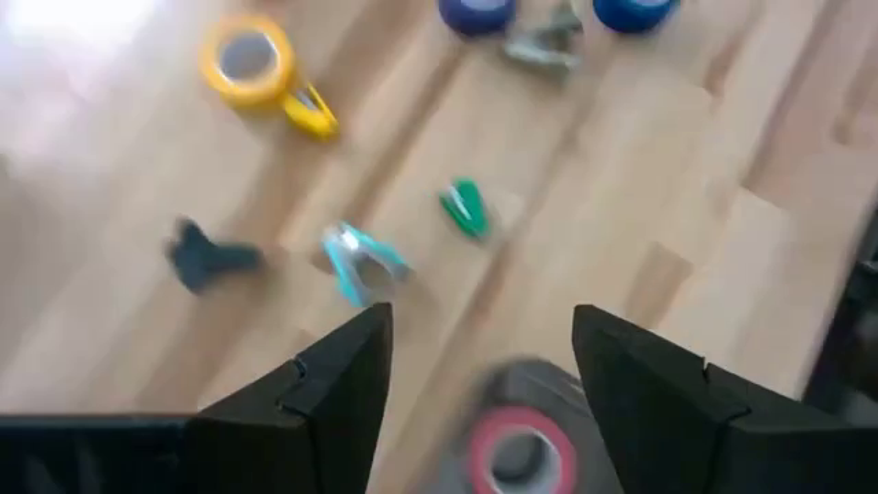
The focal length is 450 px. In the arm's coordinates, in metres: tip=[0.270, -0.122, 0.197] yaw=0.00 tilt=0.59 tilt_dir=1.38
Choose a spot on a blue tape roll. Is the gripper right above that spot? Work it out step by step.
Blue tape roll: at (633, 19)
Going straight down, the gripper lands at: (422, 347)
Offset right in the image ~ 0.155 m
Offset up in the image ~ 0.238 m
Image right, in the arm's axes = (cos(yaw), sin(yaw)) = (cos(0.00), sin(0.00)) = (1.000, 0.000)
Image up, in the arm's axes = (-sin(yaw), cos(yaw)) = (0.000, 1.000)
Move = offset right * image right + offset up * image up = 0.155 * (1.000, 0.000) + 0.238 * (0.000, 1.000) = (0.155, 0.238) m
Goal = tip + move = (0.270, -0.122) + (0.155, 0.238) = (0.425, 0.116) m
Distance to move = sqrt(0.155**2 + 0.238**2) = 0.284 m
Lined up (within 0.02 m)? 0.284 >= 0.02, so no
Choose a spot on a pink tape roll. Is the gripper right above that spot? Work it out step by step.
Pink tape roll: at (511, 420)
Going straight down, the gripper lands at: (422, 347)
Offset right in the image ~ 0.053 m
Offset up in the image ~ -0.046 m
Image right, in the arm's axes = (cos(yaw), sin(yaw)) = (cos(0.00), sin(0.00)) = (1.000, 0.000)
Image up, in the arm's axes = (-sin(yaw), cos(yaw)) = (0.000, 1.000)
Move = offset right * image right + offset up * image up = 0.053 * (1.000, 0.000) + (-0.046) * (0.000, 1.000) = (0.053, -0.046) m
Goal = tip + move = (0.270, -0.122) + (0.053, -0.046) = (0.323, -0.168) m
Distance to move = sqrt(0.053**2 + (-0.046)**2) = 0.070 m
Lined up (within 0.02 m)? 0.070 >= 0.02, so no
